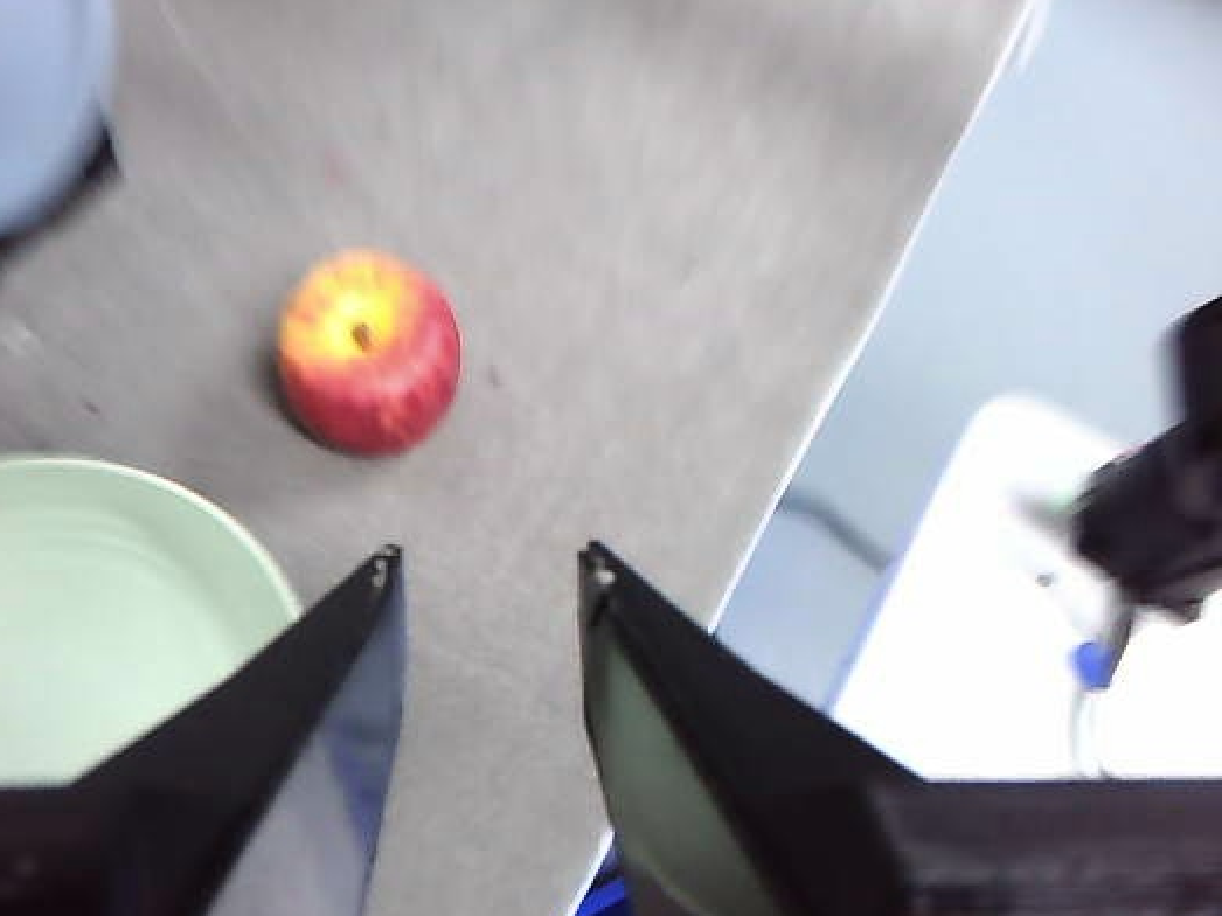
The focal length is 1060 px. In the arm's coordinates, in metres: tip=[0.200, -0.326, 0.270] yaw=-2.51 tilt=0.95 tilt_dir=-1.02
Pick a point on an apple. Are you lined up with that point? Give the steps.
Apple: at (368, 349)
Going straight down, the gripper lands at: (404, 887)
Offset right in the picture ≈ -0.024 m
Offset up in the picture ≈ 0.165 m
Picture right, in the arm's axes = (cos(yaw), sin(yaw)) = (cos(-2.51), sin(-2.51)) = (-0.807, -0.590)
Picture up, in the arm's axes = (-sin(yaw), cos(yaw)) = (0.590, -0.807)
Move = offset right × picture right + offset up × picture up = -0.024 × (-0.807, -0.590) + 0.165 × (0.590, -0.807) = (0.117, -0.119) m
New position = tip + move = (0.200, -0.326) + (0.117, -0.119) = (0.317, -0.445) m
Distance to move = √(0.117² + (-0.119)²) = 0.167 m
Lined up (within 0.02 m)? 0.167 ≥ 0.02, so no
